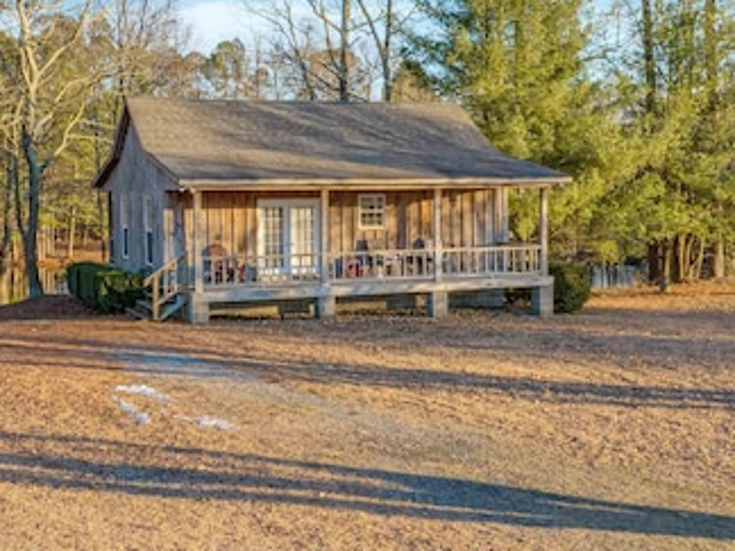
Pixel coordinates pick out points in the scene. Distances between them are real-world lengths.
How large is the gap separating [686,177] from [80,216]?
2894 centimetres

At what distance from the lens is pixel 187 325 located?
16064 millimetres

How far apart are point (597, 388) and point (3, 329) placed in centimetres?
994

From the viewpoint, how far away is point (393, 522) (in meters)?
6.20

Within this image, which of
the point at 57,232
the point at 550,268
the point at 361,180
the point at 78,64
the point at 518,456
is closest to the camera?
the point at 518,456

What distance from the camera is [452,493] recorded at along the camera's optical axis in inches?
272

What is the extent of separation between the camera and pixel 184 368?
458 inches

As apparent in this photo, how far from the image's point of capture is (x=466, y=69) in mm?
22878

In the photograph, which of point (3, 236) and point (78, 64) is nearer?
point (78, 64)

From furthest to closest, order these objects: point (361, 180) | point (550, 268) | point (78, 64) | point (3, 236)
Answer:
point (3, 236), point (78, 64), point (550, 268), point (361, 180)

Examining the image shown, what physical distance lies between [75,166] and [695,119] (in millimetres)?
25189

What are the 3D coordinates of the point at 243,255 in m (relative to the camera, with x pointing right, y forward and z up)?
(-2.53, 17.75, 0.42)

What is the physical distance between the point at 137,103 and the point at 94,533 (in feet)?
49.7

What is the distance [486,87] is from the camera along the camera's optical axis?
22.4 metres

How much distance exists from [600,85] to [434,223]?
787 centimetres

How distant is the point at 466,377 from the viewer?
11.5 metres

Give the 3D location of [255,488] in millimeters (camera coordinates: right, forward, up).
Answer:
(-874, 6827, -1641)

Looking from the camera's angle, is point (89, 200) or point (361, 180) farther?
point (89, 200)

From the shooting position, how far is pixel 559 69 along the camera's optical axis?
2262cm

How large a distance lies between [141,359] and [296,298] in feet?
18.2

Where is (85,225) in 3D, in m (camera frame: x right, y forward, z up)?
(-16.49, 50.17, 2.91)

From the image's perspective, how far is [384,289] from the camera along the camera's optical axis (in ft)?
58.6
